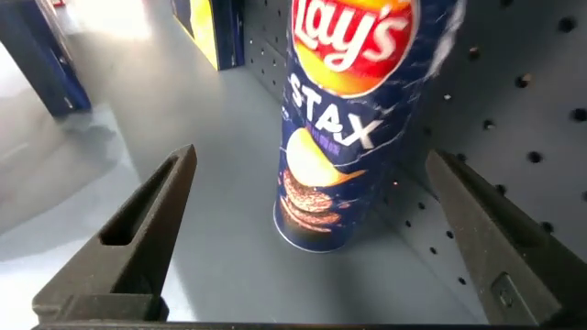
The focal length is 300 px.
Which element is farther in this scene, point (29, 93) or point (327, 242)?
point (29, 93)

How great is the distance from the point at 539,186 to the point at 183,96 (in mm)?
334

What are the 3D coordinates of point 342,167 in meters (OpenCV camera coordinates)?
(0.024, 0.001, 0.146)

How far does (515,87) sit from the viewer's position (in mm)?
150

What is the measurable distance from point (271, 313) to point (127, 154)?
196mm

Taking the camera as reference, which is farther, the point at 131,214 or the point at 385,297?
the point at 385,297

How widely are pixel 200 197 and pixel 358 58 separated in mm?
195

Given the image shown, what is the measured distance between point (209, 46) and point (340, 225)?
0.996 feet

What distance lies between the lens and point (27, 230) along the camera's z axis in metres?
0.23

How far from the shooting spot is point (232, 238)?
0.774ft

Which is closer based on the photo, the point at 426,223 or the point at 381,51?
the point at 381,51

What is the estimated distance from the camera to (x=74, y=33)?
0.42m

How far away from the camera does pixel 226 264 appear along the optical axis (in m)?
0.22

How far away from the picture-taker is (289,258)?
0.23 meters

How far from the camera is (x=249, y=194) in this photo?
0.869 feet

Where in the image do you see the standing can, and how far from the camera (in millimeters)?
(354,119), 125 millimeters

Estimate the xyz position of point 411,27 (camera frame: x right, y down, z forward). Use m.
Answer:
(0.039, -0.045, 0.098)

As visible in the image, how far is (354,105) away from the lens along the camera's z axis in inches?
4.75
